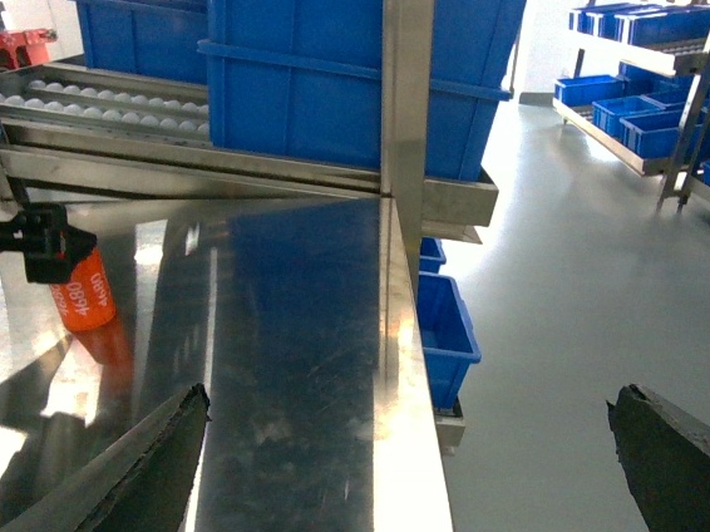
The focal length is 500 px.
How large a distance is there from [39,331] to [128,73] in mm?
931

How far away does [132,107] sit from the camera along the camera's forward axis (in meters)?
1.061

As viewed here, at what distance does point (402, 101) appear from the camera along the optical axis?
69.8 cm

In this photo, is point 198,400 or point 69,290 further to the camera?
point 69,290

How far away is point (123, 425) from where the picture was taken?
359 mm

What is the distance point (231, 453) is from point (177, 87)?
104.3 centimetres

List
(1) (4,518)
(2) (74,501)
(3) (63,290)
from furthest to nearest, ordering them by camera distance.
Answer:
(3) (63,290) → (1) (4,518) → (2) (74,501)

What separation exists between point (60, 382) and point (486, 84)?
0.682 meters

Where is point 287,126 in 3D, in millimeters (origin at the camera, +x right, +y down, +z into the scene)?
(-108, -226, 818)

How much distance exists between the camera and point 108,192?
0.790 meters

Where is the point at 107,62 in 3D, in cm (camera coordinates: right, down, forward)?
(-58.5, -48.2, 120.1)

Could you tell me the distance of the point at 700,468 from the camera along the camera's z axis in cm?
7.6

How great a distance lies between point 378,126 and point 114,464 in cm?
77.8

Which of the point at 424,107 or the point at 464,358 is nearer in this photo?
the point at 424,107

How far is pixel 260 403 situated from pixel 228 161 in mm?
509

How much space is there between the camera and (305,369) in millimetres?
415

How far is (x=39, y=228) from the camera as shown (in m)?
0.406

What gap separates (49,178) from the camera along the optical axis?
0.771 meters

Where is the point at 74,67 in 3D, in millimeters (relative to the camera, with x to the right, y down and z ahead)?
(-650, -461, 1179)

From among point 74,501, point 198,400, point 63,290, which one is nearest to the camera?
point 74,501

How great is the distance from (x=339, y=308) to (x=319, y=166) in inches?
14.13

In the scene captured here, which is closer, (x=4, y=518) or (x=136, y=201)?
(x=4, y=518)

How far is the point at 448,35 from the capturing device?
73.8 cm
